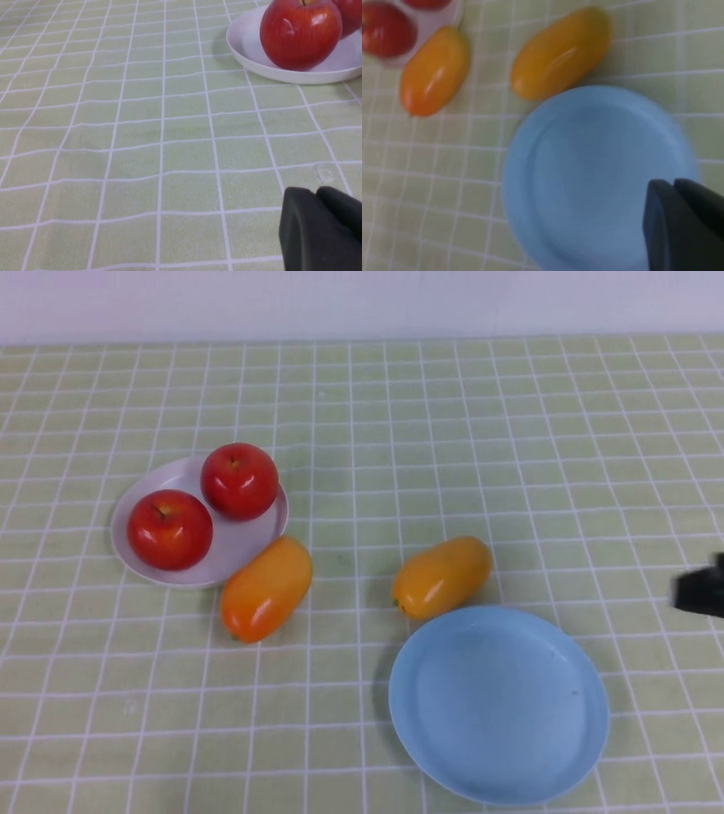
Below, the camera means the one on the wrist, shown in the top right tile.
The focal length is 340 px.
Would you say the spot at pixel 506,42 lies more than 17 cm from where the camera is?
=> yep
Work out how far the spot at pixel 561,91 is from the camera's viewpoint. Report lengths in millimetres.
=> Approximately 352 mm.
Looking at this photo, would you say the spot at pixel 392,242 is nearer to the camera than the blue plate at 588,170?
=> nope
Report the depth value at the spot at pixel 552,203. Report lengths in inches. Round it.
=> Close to 14 in.
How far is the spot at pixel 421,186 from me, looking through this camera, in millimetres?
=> Somewhere near 443 mm.
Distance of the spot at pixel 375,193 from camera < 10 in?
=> nope
